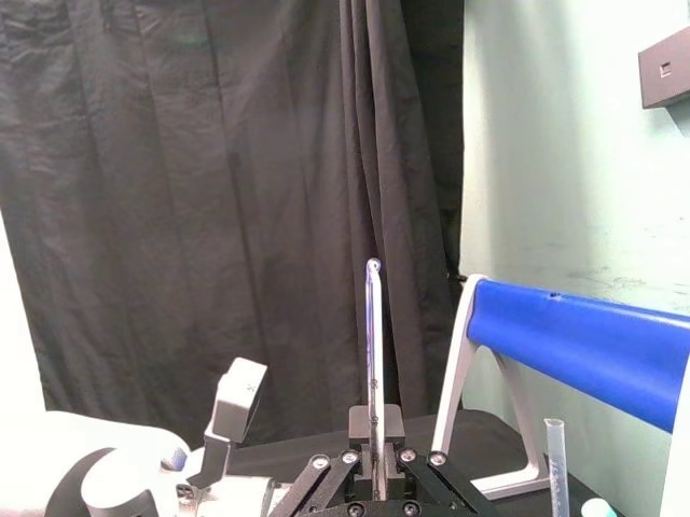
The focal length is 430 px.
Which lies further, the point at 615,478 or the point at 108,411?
the point at 108,411

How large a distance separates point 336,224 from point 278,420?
1.904ft

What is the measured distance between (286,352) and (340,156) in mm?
561

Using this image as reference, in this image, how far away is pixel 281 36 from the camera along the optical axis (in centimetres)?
114.3

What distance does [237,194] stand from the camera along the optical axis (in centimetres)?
117.2

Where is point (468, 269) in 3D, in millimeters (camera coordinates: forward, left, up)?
(1391, -391, -14)

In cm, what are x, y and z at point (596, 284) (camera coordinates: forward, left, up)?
(82.7, -48.6, -3.8)

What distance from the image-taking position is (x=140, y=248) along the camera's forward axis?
1193mm

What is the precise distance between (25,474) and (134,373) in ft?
3.223

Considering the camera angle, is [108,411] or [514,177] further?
[108,411]

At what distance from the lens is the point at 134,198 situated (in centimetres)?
118.5

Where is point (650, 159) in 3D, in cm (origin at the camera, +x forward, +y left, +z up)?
(67.9, -48.7, 17.1)

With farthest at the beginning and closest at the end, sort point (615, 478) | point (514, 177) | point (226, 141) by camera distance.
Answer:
point (226, 141) > point (514, 177) > point (615, 478)

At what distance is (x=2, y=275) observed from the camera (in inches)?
47.70

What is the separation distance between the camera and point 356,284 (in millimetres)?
1020

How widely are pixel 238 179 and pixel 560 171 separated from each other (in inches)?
31.54

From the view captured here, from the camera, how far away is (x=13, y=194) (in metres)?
1.198

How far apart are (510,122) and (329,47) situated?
0.518m

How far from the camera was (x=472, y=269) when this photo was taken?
4.455 ft

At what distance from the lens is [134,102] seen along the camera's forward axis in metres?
1.170

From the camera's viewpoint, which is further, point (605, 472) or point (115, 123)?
point (115, 123)

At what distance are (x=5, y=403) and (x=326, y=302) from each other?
3.261 ft

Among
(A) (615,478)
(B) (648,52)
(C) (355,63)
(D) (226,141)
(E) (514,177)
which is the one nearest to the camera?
(B) (648,52)
